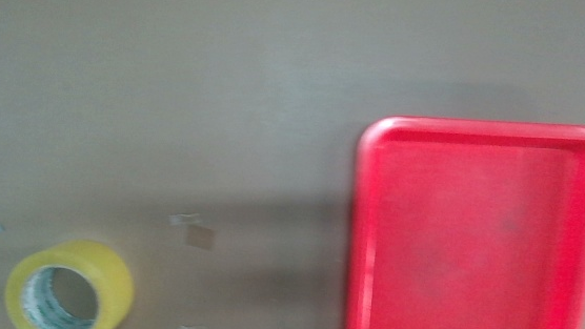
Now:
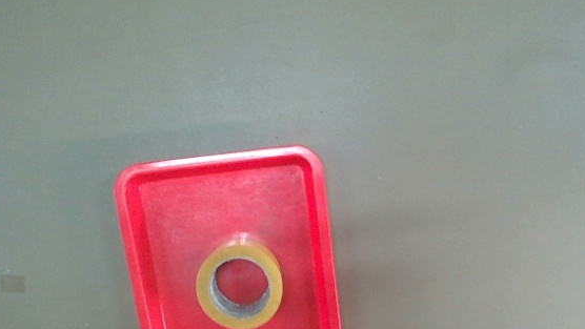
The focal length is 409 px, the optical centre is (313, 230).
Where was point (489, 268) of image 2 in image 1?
out of view
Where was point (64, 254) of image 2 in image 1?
[268, 212]
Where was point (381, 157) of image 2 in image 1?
out of view
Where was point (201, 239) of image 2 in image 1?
[433, 221]
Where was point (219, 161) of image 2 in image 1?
[490, 130]
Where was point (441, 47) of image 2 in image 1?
out of view
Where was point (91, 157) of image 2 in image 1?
[328, 97]
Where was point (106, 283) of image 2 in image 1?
[309, 255]
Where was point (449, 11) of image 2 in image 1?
out of view
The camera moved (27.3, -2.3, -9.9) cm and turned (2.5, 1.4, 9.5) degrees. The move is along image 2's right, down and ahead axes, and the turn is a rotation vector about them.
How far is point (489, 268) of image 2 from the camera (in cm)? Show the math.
Match in image 1: out of view, so can't triangulate
Depth by eye ≈ 59.8 cm
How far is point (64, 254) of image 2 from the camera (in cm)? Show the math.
Match in image 1: (268, 212)
Lens distortion: small
Corrected for the turn = (268, 212) rotated by (-2.5, -1.4, -9.5) degrees = (257, 238)
Shift in x = 257 - 64 = 193 px
Pixels from centre = 257 - 313 = -56 px
Depth = (focal length × move right - pixels from centre × move ahead) / shift = (409 × 27.3 - (-56) × (-9.9)) / 193 = (11165.7 - 554.4) / 193 = 10611.3 / 193 = 55.0 cm
